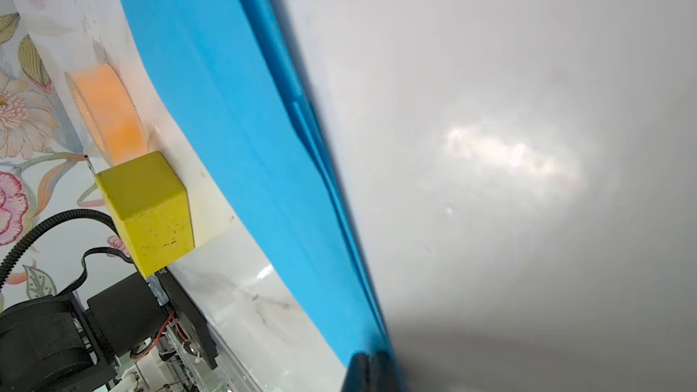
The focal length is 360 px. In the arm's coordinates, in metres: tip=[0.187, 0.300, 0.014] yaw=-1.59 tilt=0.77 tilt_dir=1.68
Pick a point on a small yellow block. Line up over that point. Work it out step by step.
Small yellow block: at (152, 208)
Where the gripper would land: (376, 357)
Gap right in the image ~ -0.126 m
Gap up in the image ~ -0.009 m (measured parallel to the ground, though from here the point appears above the landing spot)
Image right, in the arm's axes = (cos(yaw), sin(yaw)) = (cos(-1.59), sin(-1.59)) = (-0.019, -1.000)
Image up, in the arm's axes = (-sin(yaw), cos(yaw)) = (1.000, -0.019)
Move = gap right * image right + gap up * image up = -0.126 * (-0.019, -1.000) + (-0.009) * (1.000, -0.019) = (-0.007, 0.126) m
New position = tip + move = (0.187, 0.300) + (-0.007, 0.126) = (0.180, 0.426) m
Distance to move = sqrt((-0.007)**2 + 0.126**2) = 0.126 m
Lined up before moving (within 0.02 m)? 0.126 >= 0.02, so no
